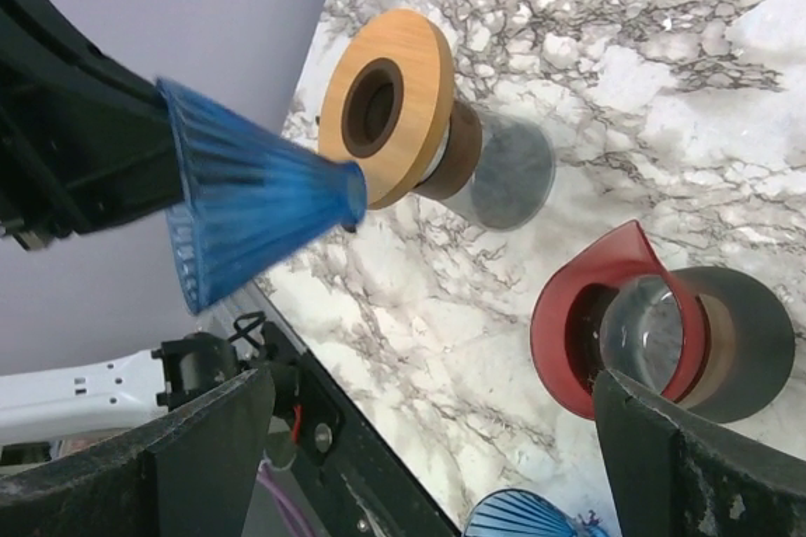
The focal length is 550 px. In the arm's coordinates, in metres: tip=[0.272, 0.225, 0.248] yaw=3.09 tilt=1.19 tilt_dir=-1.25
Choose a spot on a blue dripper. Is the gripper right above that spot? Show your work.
Blue dripper: at (262, 194)
Where the gripper would land: (722, 390)
Offset right in the image ≈ -0.078 m
Offset up in the image ≈ 0.073 m
Image right, in the arm's axes = (cos(yaw), sin(yaw)) = (cos(3.09), sin(3.09)) = (-0.999, 0.052)
Image up, in the arm's axes = (-sin(yaw), cos(yaw)) = (-0.052, -0.999)
Move = offset right * image right + offset up * image up = -0.078 * (-0.999, 0.052) + 0.073 * (-0.052, -0.999) = (0.074, -0.077) m
New position = tip + move = (0.272, 0.225) + (0.074, -0.077) = (0.346, 0.148) m
Distance to move = sqrt(0.074^2 + (-0.077)^2) = 0.107 m
Lined up (within 0.02 m)? 0.107 >= 0.02, so no
